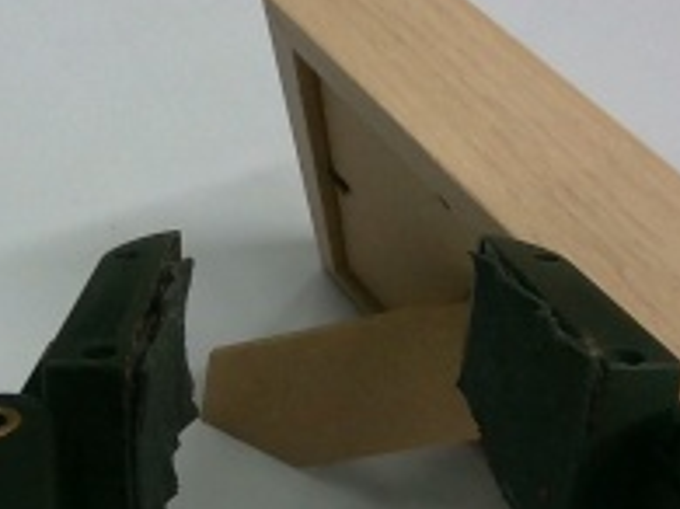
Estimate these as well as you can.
Calculate the distance from the brown easel leg @ x=340, y=392 to the spot at x=319, y=155.
(A) 20 mm (B) 12 mm (C) 57 mm (D) 34 mm
(C) 57 mm
what's the real distance the spot at x=472, y=482 to the spot at x=47, y=22
(A) 83 mm (B) 118 mm (C) 167 mm (D) 236 mm
(D) 236 mm
the depth at the brown easel leg @ x=340, y=392?
(A) 180 mm (B) 22 mm (C) 44 mm (D) 89 mm
(A) 180 mm
Which is the more faraway one, the spot at x=47, y=8 or the spot at x=646, y=221?
(A) the spot at x=47, y=8 (B) the spot at x=646, y=221
(A) the spot at x=47, y=8
The spot at x=47, y=22 or the spot at x=210, y=409, farther from camera?
(A) the spot at x=47, y=22 (B) the spot at x=210, y=409
(A) the spot at x=47, y=22
Guess how far the spot at x=350, y=308 is from the lens.
(A) 124 mm (B) 474 mm (C) 925 mm (D) 242 mm
(D) 242 mm
Checking: how far is the spot at x=47, y=8 from the spot at x=646, y=221?
(A) 2746 mm (B) 584 mm (C) 269 mm (D) 1266 mm
(C) 269 mm
How far is the spot at x=350, y=308 to the spot at x=210, y=409?
(A) 39 mm (B) 63 mm
(B) 63 mm
